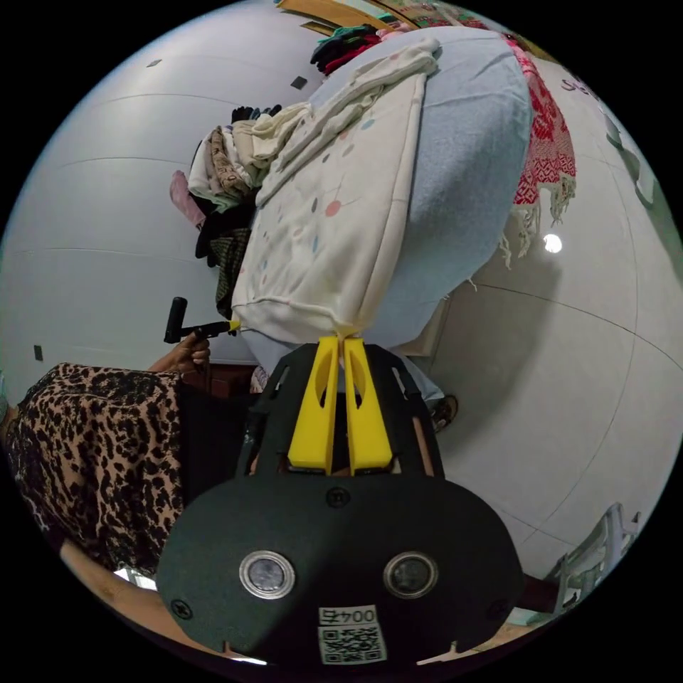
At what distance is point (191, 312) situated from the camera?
97.3cm

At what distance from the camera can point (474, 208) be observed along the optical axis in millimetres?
117

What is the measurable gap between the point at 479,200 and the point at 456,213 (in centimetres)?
2.4

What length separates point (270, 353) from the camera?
0.344 m

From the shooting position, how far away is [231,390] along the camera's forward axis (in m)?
1.062

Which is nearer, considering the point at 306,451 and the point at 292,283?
the point at 306,451

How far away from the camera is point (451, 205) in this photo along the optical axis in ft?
0.387

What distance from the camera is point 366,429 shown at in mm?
69

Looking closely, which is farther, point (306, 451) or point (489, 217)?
point (489, 217)

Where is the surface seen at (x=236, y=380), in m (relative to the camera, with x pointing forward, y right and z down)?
(1.124, -0.662, 0.200)

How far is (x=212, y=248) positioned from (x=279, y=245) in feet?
1.943

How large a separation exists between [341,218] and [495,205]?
0.457 ft

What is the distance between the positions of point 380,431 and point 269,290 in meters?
0.300

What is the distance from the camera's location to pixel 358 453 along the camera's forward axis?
0.062 m

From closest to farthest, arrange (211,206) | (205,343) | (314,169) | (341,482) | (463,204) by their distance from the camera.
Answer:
(341,482) → (463,204) → (314,169) → (205,343) → (211,206)

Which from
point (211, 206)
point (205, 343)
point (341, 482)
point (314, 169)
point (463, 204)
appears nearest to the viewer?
point (341, 482)

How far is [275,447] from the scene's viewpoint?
6.3 centimetres

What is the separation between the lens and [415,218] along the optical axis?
127mm

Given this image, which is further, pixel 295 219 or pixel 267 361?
pixel 267 361

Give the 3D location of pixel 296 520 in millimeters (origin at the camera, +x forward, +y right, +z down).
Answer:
(39, -12, 45)

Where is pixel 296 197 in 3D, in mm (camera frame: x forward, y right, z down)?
(281, -80, -262)

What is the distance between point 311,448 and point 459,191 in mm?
190

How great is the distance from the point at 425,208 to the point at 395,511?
17.8cm
